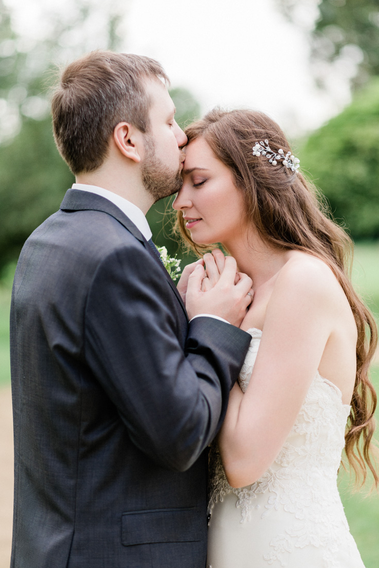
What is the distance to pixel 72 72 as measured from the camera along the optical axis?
213cm

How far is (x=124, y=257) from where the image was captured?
174cm

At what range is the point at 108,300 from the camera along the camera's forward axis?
1.70 m

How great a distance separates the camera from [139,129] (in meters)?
2.11

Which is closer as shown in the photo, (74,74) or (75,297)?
(75,297)

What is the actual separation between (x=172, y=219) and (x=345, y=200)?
653 inches

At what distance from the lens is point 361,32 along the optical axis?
27970mm

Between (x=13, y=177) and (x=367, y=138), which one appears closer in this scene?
(x=367, y=138)

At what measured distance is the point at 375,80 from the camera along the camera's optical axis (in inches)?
1078

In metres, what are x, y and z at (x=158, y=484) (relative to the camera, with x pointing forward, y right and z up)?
(1.91, -0.10, -0.67)

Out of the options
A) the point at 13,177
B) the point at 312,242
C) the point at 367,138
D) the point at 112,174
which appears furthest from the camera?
the point at 13,177

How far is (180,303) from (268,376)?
1.38 feet

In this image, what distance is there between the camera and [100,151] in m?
2.06

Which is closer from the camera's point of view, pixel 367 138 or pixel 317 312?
pixel 317 312

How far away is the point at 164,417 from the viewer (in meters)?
1.67

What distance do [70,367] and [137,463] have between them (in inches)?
15.3

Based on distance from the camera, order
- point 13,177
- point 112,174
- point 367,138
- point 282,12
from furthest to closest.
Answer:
point 282,12 > point 13,177 > point 367,138 > point 112,174

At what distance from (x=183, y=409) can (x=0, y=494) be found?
248 inches

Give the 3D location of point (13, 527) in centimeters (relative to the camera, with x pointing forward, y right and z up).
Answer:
(217, -66, -92)

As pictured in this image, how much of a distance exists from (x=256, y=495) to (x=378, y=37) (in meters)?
29.8

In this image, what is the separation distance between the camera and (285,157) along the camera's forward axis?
8.99 ft

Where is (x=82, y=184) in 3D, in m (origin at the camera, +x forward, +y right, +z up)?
(2.09, -0.39, 0.36)

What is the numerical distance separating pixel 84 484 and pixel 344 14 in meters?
30.4
